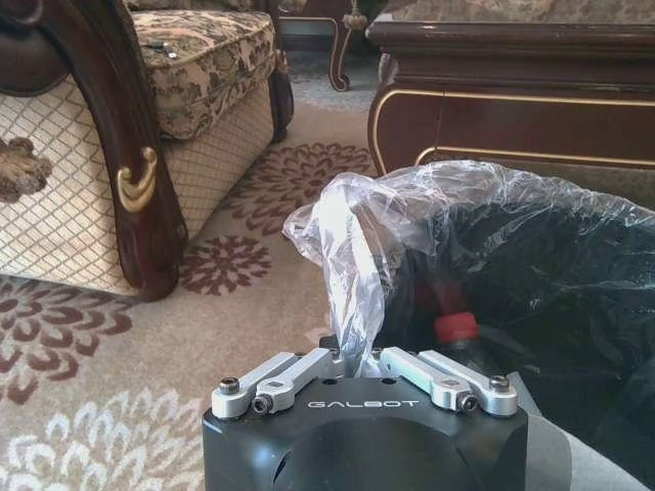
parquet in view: no
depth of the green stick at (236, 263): not in frame
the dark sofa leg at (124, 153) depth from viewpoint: 683 millimetres
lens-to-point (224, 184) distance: 1099 millimetres
